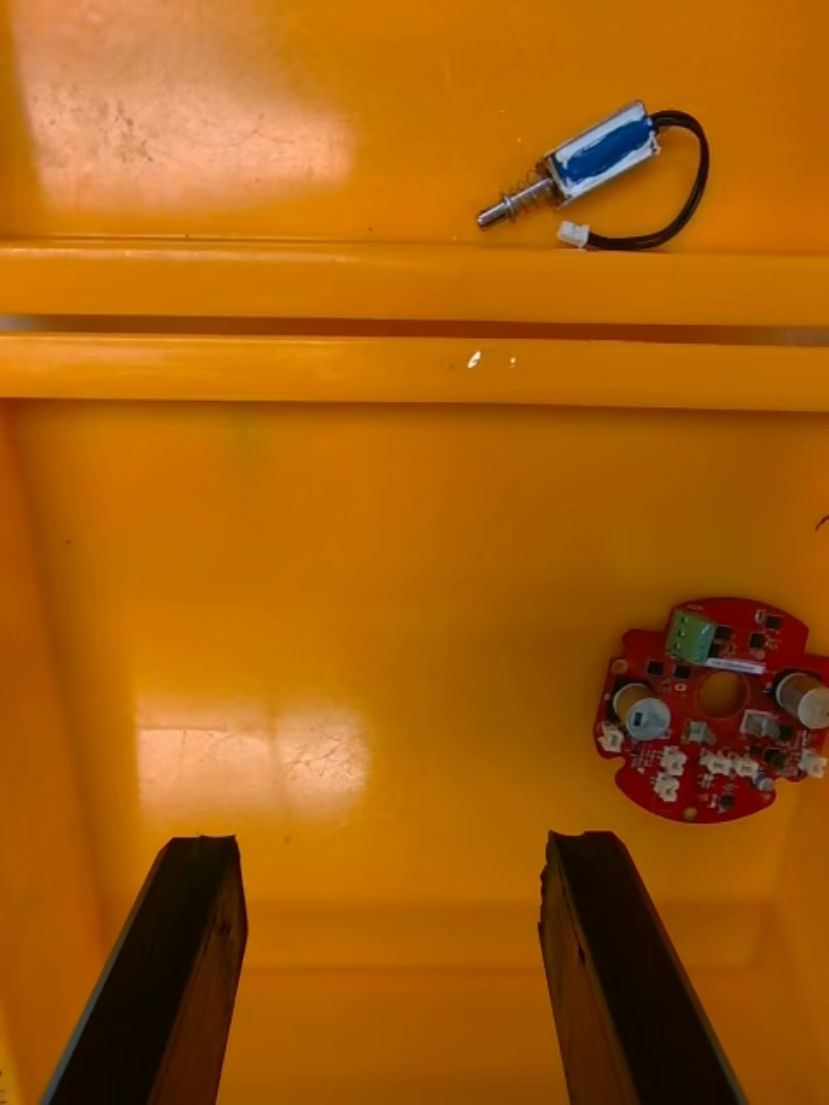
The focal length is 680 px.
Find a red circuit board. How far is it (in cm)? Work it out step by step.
Pixel: (760, 646)
Edges: (598, 711), (786, 711)
Span in pixels = 786 - 598 = 188 px
Physical span ≈ 7.2 cm
Depth = focal length * physical span / span in pixels = 680 * 7.2 / 188 = 26.0 cm
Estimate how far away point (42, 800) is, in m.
0.252
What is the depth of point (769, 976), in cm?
30.5
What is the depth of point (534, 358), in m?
0.158
